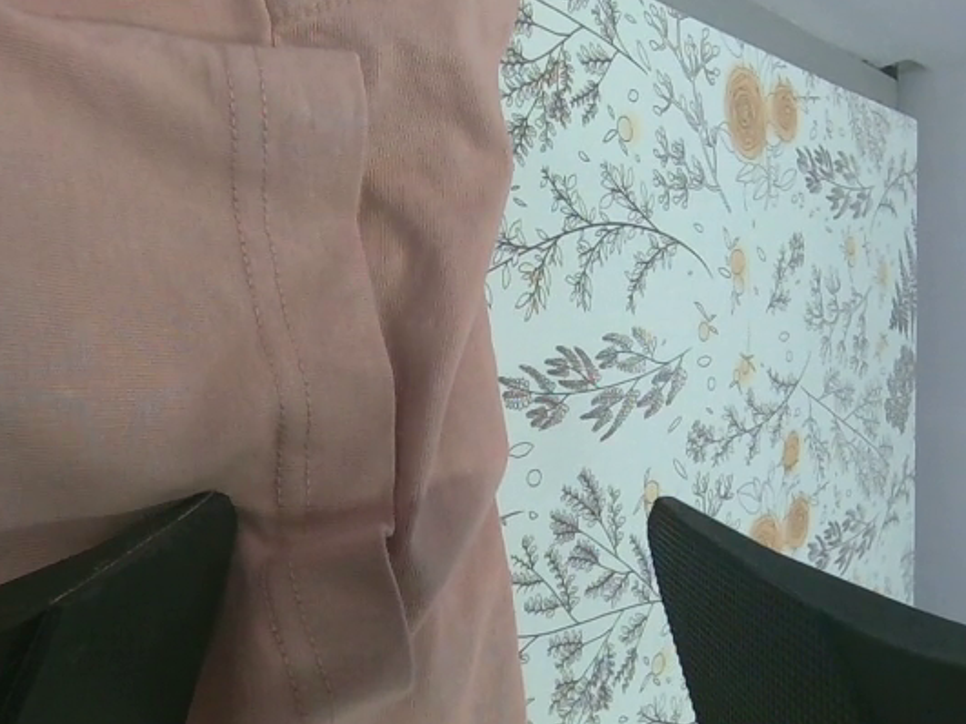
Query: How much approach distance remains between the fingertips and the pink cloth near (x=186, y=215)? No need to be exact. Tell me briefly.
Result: It's 35 millimetres.
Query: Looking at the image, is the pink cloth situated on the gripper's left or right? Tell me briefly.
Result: Should be left.
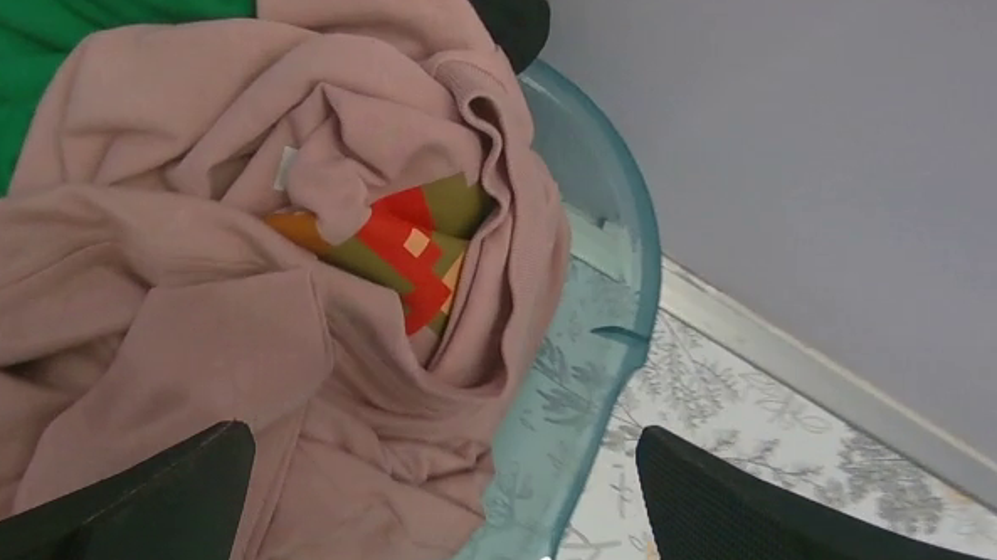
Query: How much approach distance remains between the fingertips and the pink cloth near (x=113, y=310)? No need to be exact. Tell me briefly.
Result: It's 50 millimetres.
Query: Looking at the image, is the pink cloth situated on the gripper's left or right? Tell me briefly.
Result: Should be left.
